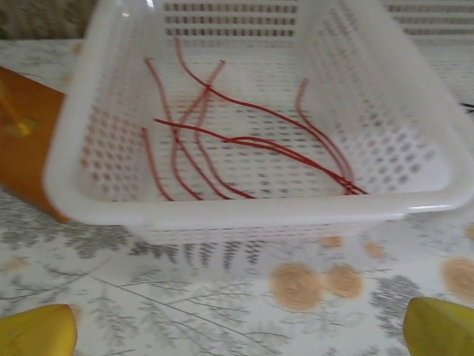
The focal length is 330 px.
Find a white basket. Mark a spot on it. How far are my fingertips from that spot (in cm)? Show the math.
Where the fingertips would meet: at (239, 318), depth ≈ 9.4 cm
White basket: at (369, 97), depth ≈ 30.2 cm
Forward = object depth - fingertip depth = 30.2 - 9.4 = 20.8 cm
Right of the fingertips ≈ 12.5 cm
Down from the fingertips ≈ -12.6 cm
Distance = √(forward² + right² + down²) = √(20.8² + 12.5² + (-12.6)²) = 27.3 cm
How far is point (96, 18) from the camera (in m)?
0.285
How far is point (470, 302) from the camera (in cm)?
26.3
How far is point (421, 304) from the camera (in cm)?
8.6
